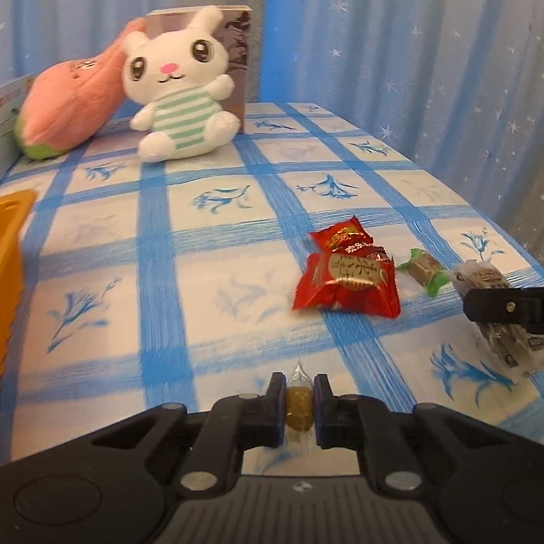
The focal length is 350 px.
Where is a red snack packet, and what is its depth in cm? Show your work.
Location: (335, 282)
Edge pixels: (300, 279), (395, 288)
Apparent size = √((395 − 300)² + (288 − 279)²) = 95 px
Real size ≈ 6.3 cm
Depth = focal length × real size / apparent size = 350 × 6.3 / 95 = 23.2 cm
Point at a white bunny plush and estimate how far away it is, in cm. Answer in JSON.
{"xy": [174, 72], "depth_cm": 29.7}
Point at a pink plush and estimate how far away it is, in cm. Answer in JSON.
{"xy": [72, 98], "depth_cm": 32.0}
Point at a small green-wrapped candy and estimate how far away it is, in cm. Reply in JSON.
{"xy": [423, 267], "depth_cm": 25.5}
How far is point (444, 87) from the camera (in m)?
0.577
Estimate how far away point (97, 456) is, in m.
0.060
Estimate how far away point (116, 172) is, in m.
0.336
